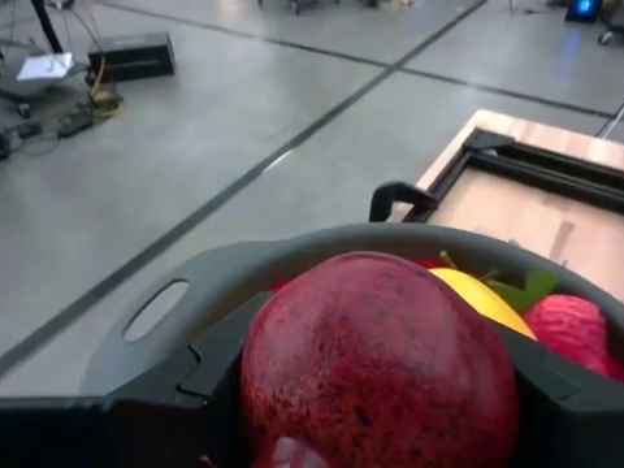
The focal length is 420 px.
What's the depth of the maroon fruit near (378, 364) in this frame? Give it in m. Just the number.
0.060

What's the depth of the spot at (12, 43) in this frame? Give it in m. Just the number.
2.823

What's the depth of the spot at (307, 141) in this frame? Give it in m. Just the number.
2.286

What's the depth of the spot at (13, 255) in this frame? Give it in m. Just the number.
1.745

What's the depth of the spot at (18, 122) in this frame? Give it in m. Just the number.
2.422

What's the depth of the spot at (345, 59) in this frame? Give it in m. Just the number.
3.052

